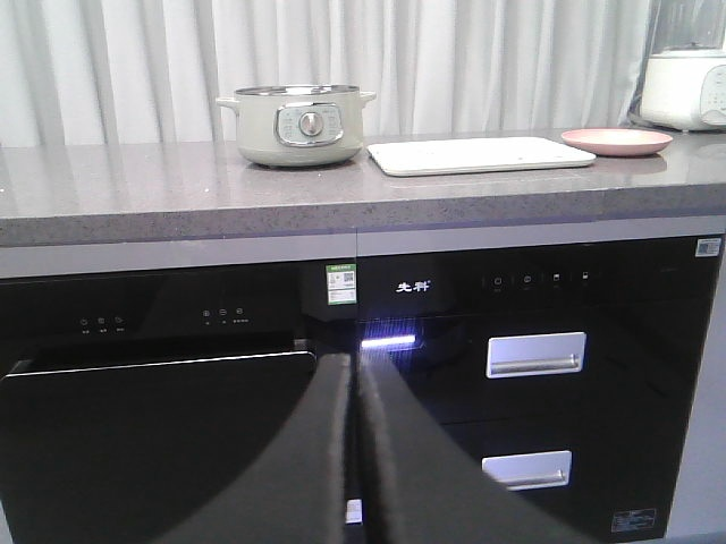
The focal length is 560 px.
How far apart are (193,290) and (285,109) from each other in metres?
0.351

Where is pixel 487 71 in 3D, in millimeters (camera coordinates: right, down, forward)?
(338, -435, 1398)

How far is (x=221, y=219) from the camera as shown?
0.774 meters

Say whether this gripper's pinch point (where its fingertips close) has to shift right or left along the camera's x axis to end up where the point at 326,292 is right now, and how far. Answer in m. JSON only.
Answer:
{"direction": "left", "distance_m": 0.037}

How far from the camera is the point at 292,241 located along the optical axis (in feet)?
2.645

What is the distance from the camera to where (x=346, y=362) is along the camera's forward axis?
109 millimetres

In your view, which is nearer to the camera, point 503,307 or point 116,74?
point 503,307

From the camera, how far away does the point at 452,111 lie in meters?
1.417

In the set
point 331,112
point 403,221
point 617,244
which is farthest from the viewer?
point 331,112

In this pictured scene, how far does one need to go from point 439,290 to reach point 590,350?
28.9 centimetres

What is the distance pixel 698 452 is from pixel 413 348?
595mm

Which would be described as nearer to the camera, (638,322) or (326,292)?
(326,292)

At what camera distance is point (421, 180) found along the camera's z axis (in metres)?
0.921

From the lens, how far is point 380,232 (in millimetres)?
838

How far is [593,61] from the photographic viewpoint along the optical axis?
141.0 centimetres

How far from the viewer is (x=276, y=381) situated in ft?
2.829

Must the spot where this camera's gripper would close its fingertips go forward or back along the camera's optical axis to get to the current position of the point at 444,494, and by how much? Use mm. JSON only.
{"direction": "back", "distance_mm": 53}

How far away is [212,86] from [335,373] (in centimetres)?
138.5

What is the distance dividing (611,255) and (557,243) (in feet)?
0.316

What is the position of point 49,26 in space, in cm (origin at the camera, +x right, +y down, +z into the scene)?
(-69.3, -51.0, 130.5)

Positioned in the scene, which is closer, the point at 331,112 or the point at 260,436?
the point at 260,436

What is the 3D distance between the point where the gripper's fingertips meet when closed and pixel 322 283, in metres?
0.719

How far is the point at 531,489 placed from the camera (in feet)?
3.406

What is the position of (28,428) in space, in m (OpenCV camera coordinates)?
(-0.483, 0.273, 0.853)

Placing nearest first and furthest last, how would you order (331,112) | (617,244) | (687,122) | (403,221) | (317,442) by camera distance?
(317,442), (403,221), (617,244), (331,112), (687,122)

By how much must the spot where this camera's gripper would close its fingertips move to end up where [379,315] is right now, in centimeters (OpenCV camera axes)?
(4.6, 7.7, 76.9)

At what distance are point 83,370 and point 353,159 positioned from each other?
60.4cm
